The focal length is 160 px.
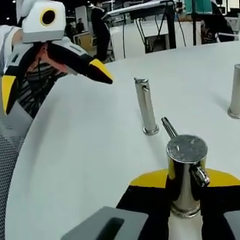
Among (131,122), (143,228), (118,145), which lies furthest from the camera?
(131,122)

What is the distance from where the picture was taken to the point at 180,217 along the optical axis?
0.099m

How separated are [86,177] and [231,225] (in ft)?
0.444

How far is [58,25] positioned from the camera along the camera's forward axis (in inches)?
8.61

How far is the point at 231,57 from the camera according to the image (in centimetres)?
32.9

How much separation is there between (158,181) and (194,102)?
15.9cm

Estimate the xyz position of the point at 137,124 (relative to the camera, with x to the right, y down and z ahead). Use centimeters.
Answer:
(2.3, 0.5, 20.4)

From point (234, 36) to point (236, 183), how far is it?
210.6cm

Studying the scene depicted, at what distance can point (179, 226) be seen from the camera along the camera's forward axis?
0.093m

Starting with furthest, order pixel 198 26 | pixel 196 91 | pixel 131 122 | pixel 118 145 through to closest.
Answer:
pixel 198 26
pixel 196 91
pixel 131 122
pixel 118 145

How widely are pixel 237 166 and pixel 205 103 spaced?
113mm

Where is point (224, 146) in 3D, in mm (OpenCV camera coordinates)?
(100, 29, 134)

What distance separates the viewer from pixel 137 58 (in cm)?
46.2

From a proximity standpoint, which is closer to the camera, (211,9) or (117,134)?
(117,134)

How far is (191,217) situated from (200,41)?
2.221 meters

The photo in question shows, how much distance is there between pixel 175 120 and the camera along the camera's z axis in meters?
0.189

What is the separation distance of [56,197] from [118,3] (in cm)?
571.4

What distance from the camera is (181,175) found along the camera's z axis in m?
0.074

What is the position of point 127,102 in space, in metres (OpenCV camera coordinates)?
(0.011, -0.027, 0.256)

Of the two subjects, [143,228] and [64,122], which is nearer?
[143,228]

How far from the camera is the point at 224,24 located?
1.383m

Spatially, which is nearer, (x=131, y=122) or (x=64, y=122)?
(x=131, y=122)

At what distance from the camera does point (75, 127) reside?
0.773ft
